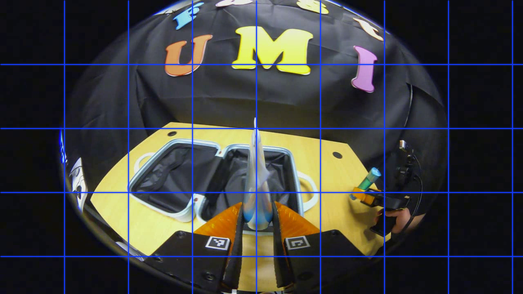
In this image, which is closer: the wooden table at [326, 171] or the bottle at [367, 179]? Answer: the bottle
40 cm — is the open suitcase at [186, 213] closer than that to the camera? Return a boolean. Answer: true
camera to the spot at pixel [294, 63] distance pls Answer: 43.2 cm
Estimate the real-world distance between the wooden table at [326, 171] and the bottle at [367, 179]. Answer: 18.4 cm
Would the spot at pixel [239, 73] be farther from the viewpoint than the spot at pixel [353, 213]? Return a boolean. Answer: true
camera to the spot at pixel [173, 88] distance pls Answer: 52.3 cm
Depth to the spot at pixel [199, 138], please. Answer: 57.9 cm
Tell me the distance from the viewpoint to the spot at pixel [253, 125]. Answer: 64.4 cm
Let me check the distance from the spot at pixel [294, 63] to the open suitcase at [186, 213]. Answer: 69.1 cm
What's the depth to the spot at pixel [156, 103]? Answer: 55.5 cm
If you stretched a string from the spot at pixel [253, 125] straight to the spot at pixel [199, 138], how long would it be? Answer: 27.8 cm
